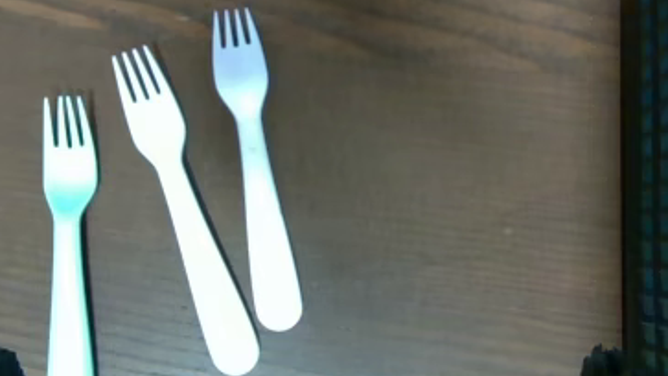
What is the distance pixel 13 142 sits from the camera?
0.924 ft

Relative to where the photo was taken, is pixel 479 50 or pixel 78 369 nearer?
pixel 78 369

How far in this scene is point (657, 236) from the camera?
0.28m

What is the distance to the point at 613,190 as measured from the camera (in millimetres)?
309

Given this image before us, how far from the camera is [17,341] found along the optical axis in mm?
274

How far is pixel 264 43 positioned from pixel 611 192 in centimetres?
19.0

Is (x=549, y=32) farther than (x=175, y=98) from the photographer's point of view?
Yes

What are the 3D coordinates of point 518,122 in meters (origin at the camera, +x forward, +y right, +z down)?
(0.307, 0.092, -0.033)

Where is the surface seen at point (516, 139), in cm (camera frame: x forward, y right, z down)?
(30.6, 9.1, -2.5)

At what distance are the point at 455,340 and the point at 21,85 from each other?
0.25m

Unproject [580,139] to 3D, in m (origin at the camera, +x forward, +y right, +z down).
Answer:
(0.309, 0.124, -0.025)

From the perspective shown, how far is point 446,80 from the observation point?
30.5 centimetres

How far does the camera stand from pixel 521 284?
29.9 cm

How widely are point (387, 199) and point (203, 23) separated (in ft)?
0.42

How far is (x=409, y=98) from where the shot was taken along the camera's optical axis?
0.30 meters

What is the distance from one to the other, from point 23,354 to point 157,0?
18.3cm

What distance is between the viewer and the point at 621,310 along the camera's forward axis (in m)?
0.30

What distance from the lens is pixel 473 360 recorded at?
0.964 ft

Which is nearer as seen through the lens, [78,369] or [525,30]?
[78,369]

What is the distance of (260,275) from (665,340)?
0.18 m

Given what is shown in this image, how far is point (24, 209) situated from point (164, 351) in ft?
0.32
